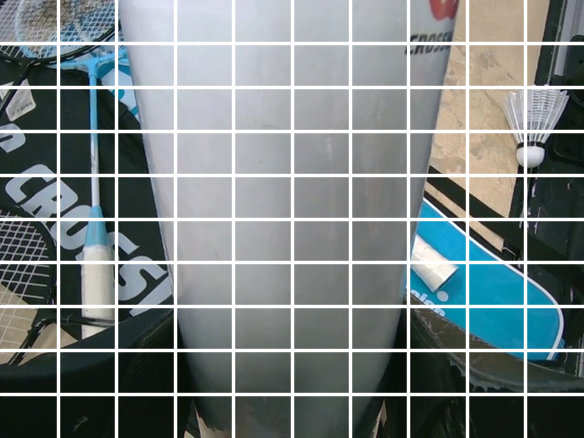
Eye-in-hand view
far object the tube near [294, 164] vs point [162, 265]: Point [162, 265]
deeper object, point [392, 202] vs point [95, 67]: Point [95, 67]
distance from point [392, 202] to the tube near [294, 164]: 21 millimetres
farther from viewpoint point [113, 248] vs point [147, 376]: Point [113, 248]
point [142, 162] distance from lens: 437 millimetres
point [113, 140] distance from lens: 453 millimetres
